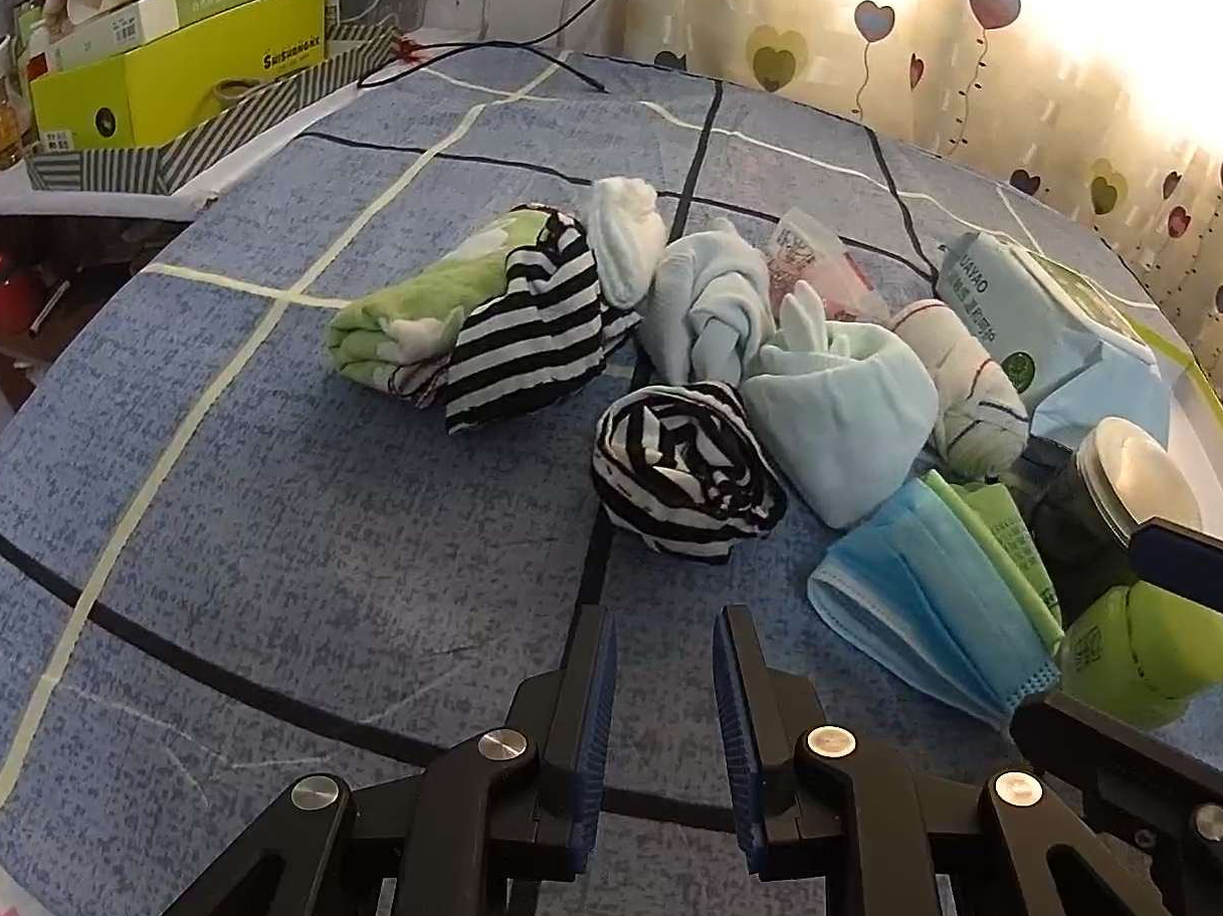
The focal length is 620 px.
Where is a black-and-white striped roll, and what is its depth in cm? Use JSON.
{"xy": [681, 471], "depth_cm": 18.1}
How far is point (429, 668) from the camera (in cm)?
15.5
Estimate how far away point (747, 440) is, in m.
0.199
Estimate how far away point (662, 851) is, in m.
0.137
